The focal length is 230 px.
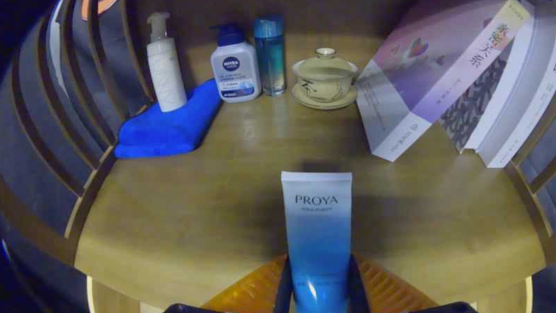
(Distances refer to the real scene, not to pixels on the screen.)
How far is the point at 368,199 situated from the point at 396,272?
0.250ft

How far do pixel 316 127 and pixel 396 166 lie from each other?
0.106 m

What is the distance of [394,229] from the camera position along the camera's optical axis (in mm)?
152

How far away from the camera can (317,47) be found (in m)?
0.279

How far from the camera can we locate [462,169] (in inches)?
7.18

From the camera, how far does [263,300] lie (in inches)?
3.25

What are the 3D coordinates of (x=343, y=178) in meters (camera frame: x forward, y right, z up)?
(0.113, 0.034, -0.013)

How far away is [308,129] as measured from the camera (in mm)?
257

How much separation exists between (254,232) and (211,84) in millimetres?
268

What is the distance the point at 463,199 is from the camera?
157 millimetres

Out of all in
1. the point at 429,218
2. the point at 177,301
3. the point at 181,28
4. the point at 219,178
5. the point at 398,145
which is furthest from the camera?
the point at 181,28

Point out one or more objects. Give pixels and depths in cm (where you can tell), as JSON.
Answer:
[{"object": "white pump bottle", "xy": [166, 64], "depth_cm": 26.2}, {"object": "white-and-blue cosmetic tube", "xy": [317, 242], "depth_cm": 11.3}, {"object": "clear blue bottle", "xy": [270, 55]}, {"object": "folded blue cloth", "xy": [170, 123], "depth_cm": 26.6}, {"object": "wooden countertop", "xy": [205, 214], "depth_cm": 18.9}, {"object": "blue-capped pump bottle", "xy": [235, 66], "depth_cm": 26.7}]

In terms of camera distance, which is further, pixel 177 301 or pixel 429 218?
pixel 429 218

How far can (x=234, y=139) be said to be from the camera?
0.853 ft

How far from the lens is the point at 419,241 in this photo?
0.456 ft

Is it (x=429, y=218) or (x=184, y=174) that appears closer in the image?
(x=429, y=218)

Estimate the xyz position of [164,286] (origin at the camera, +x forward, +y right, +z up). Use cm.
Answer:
(13.8, -10.3, -11.9)

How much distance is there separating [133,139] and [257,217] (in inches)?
8.06
